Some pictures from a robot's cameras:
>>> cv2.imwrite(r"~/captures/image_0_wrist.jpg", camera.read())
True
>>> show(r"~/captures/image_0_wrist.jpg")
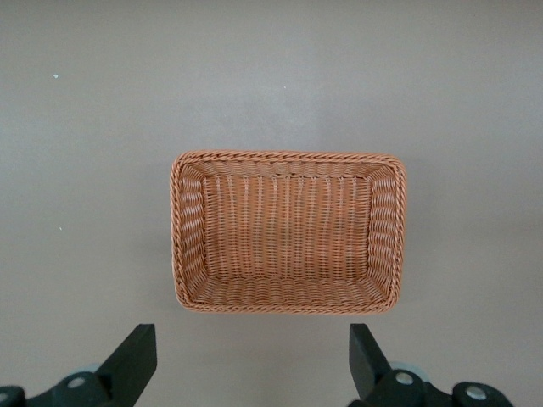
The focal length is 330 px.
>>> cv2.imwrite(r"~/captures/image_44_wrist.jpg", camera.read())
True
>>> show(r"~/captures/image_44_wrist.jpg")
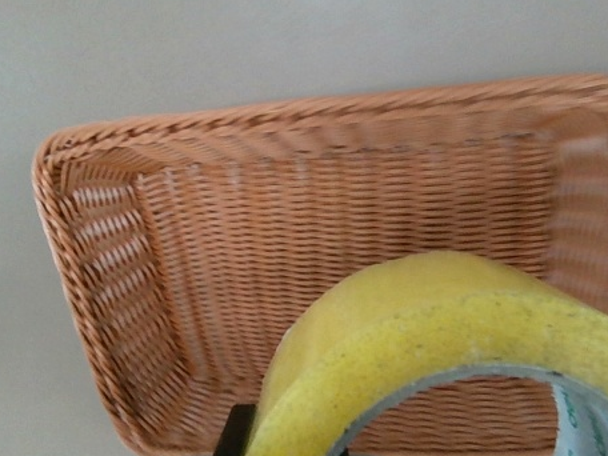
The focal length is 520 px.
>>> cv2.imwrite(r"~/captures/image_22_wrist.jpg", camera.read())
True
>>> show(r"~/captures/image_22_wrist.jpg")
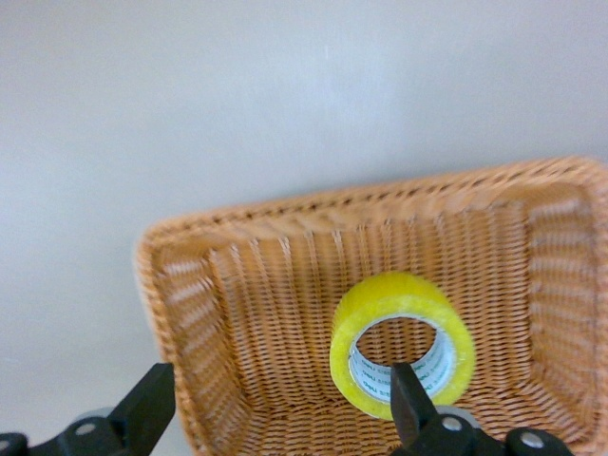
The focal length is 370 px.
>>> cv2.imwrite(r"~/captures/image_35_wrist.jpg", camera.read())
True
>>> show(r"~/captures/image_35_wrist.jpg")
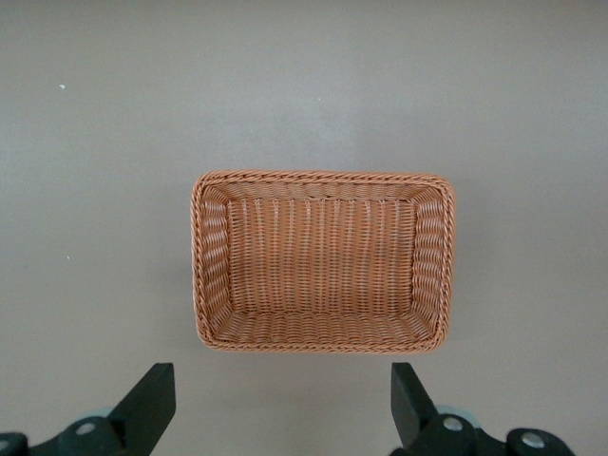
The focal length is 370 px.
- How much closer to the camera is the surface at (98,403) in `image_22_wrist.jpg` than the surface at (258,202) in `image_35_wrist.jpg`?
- 150 millimeters
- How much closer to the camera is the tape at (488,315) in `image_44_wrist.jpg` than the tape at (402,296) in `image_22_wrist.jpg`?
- 163 millimeters
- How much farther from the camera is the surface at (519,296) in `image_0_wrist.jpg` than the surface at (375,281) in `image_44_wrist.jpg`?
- 432 millimeters
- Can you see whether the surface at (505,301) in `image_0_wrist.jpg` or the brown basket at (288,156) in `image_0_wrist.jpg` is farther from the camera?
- the surface at (505,301) in `image_0_wrist.jpg`
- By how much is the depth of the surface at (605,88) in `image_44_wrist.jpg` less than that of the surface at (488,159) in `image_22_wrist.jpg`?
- 51 millimeters
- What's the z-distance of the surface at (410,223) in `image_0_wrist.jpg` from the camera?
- around 548 millimeters
